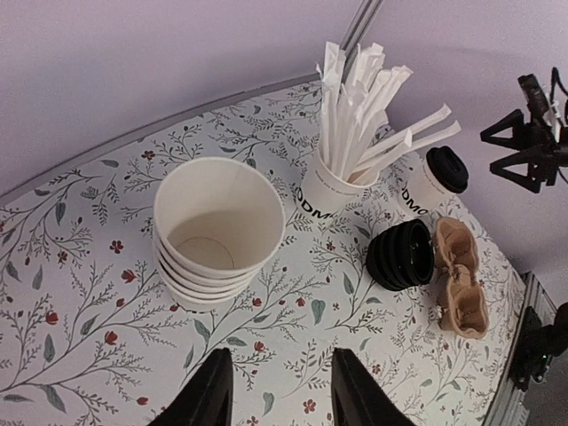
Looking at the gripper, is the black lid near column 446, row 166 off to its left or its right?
Right, I think.

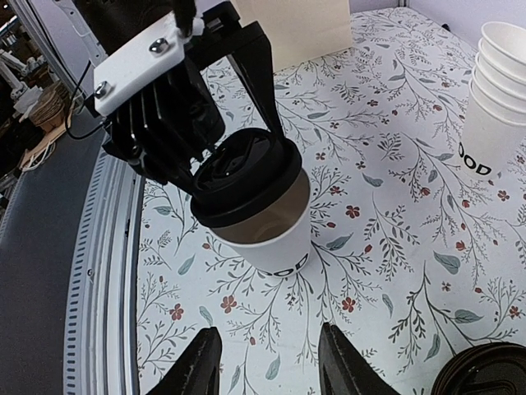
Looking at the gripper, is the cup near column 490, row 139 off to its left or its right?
Right, I think.

